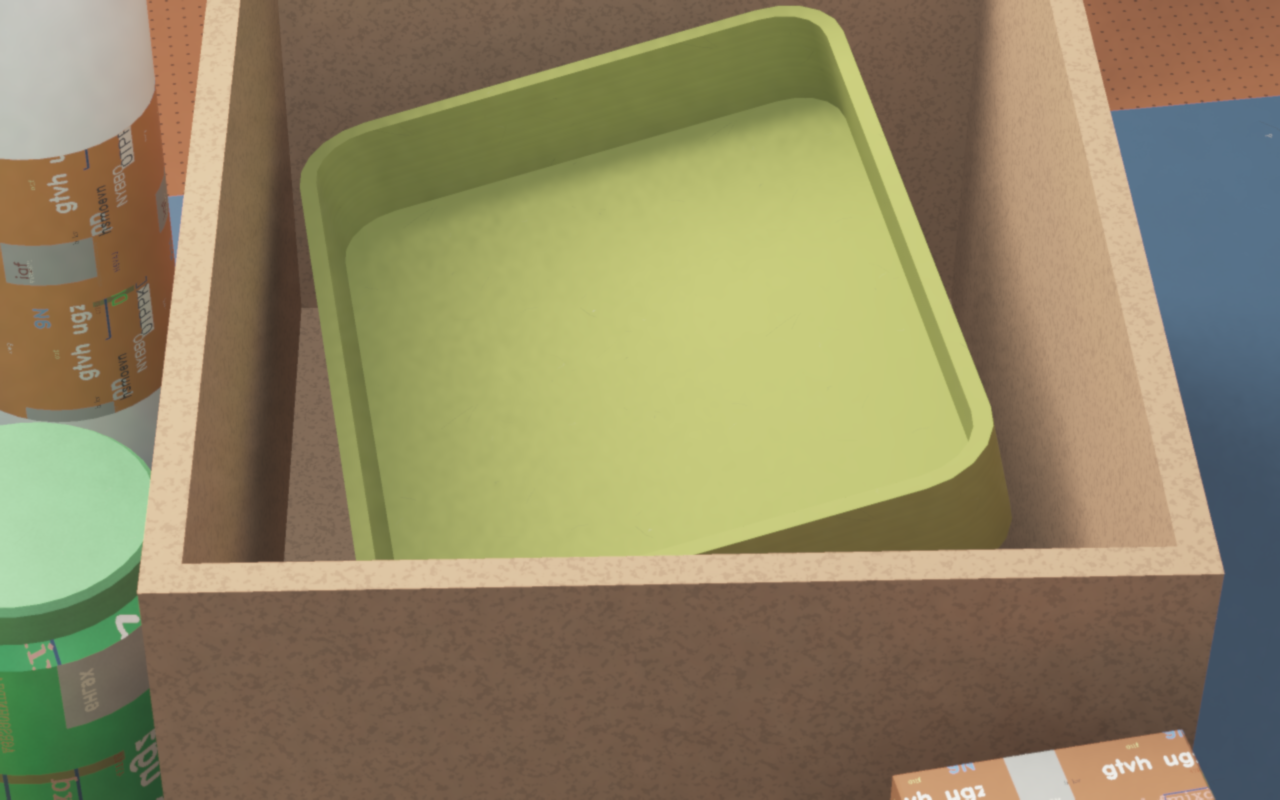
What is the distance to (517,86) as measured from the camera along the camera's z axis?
1069 millimetres

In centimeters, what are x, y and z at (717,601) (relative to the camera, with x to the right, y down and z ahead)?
(1.9, 4.8, 77.1)

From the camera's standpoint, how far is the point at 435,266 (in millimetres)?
1065

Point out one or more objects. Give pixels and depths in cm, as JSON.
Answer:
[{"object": "tray", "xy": [646, 315], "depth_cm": 102.2}]

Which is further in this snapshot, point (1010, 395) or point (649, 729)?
point (1010, 395)

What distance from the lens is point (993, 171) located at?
1077 mm

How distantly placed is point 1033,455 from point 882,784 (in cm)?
21.0

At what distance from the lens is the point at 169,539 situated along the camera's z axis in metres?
0.777

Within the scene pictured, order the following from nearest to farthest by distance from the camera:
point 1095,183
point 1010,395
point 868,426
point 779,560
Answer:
point 779,560
point 1095,183
point 868,426
point 1010,395

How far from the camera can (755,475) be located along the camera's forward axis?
958 mm

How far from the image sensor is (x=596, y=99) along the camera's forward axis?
1076mm

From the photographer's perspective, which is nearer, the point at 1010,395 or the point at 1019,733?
the point at 1019,733

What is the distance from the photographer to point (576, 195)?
1.076m

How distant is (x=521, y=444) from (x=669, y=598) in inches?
8.96

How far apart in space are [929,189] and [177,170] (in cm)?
139.4

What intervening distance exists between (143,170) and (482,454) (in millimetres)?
152

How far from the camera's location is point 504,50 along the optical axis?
3.648 feet

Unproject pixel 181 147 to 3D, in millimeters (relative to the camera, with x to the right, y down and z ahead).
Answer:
(-356, -196, 2493)
